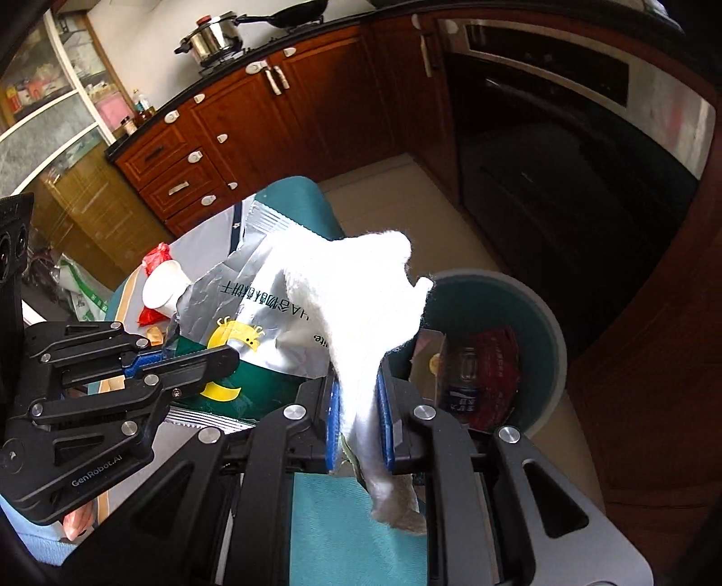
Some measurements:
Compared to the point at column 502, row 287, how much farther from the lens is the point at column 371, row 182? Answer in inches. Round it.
About 35 inches.

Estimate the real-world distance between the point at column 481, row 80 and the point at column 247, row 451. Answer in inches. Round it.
25 inches or so.

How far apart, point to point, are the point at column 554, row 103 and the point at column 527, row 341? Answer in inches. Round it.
I'd say 14 inches.

